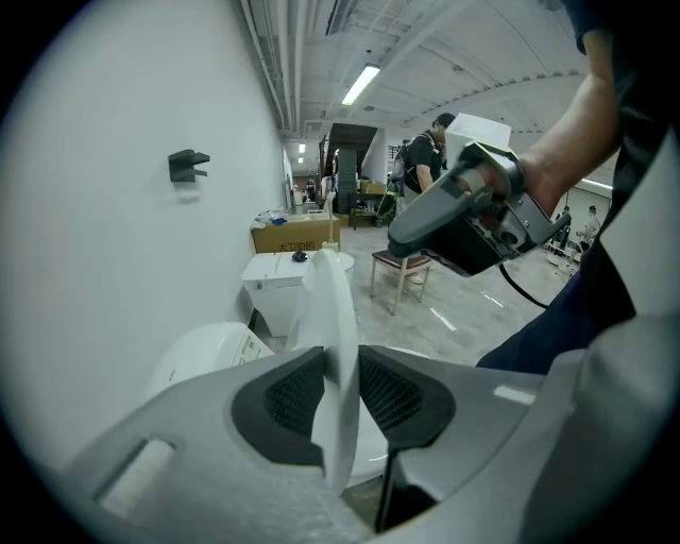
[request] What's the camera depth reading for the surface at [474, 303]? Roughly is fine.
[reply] Roughly 1.3 metres.
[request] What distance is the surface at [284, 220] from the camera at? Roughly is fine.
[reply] Roughly 1.4 metres.
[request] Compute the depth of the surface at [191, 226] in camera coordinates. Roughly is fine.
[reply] Roughly 0.5 metres.
